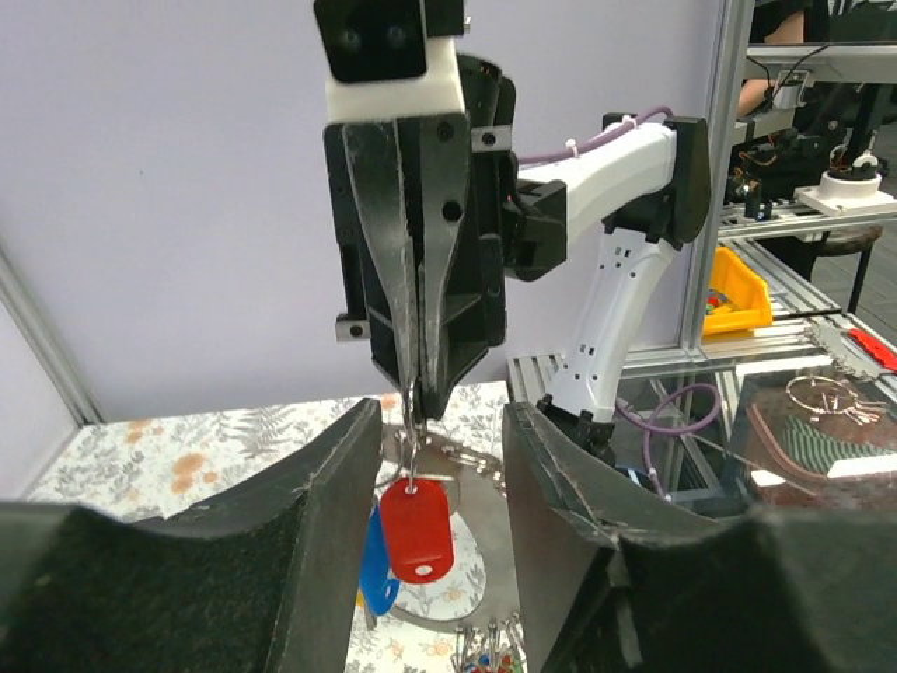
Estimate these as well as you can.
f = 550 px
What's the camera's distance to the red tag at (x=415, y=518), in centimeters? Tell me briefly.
Its depth is about 16.8 centimeters.
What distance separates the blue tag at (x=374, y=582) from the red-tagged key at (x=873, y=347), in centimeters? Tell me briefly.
Roughly 95.5 centimeters.
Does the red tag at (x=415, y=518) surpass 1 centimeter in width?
Yes.
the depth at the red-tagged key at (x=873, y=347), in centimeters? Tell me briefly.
84.0 centimeters.
